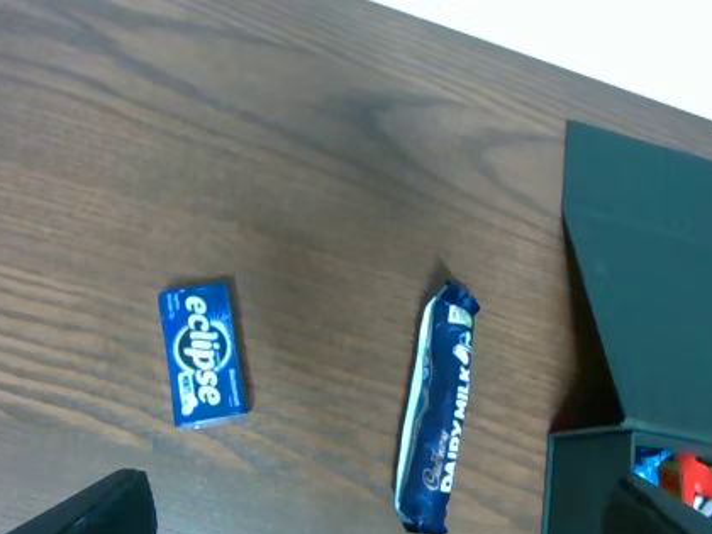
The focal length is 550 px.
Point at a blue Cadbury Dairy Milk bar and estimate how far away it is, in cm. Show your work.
Location: (439, 395)
Opposite edges: (415, 532), (458, 283)
Size in the image = sqrt((458 - 415)^2 + (532 - 283)^2) = 253 px
Real size ≈ 15.0 cm
Distance = focal length * real size / size in the image = 550 * 15.0 / 253 = 32.6 cm
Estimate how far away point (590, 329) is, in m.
0.385
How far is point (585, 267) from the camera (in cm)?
37.2
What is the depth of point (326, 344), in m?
0.343
